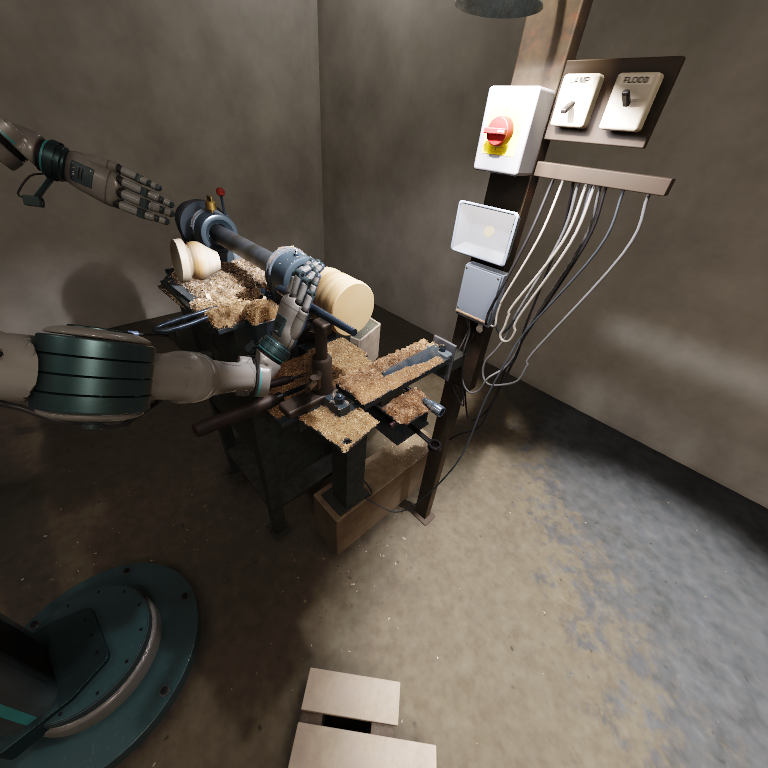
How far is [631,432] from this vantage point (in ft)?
6.568

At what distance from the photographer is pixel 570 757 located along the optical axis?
3.089 ft

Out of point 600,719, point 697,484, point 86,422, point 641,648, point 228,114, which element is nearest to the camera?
point 86,422

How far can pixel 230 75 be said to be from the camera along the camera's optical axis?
231.0 centimetres

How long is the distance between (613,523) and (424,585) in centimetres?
94.5

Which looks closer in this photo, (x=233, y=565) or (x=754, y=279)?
(x=233, y=565)

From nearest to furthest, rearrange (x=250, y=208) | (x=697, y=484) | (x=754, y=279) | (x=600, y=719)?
1. (x=600, y=719)
2. (x=754, y=279)
3. (x=697, y=484)
4. (x=250, y=208)

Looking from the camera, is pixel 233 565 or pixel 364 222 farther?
pixel 364 222

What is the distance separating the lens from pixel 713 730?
100.9 cm

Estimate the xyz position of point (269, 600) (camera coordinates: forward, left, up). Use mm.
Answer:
(1189, 403, -763)

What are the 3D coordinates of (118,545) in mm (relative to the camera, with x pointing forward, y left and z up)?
(1297, 1020, -621)

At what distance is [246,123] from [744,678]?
3.911m

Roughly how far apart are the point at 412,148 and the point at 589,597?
2.724 m

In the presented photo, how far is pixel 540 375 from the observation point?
228.4 centimetres

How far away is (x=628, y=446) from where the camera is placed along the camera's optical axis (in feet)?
6.401

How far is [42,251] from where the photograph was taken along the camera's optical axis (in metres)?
2.094

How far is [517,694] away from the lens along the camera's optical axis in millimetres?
1040

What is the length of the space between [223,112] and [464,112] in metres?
1.682

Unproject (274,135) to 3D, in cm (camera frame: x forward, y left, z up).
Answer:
(267.2, 86.7, 196.8)

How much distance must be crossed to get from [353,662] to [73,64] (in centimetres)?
315.8

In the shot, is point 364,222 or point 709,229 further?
point 364,222

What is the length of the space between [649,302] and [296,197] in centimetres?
280.9

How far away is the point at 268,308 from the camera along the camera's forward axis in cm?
78.1
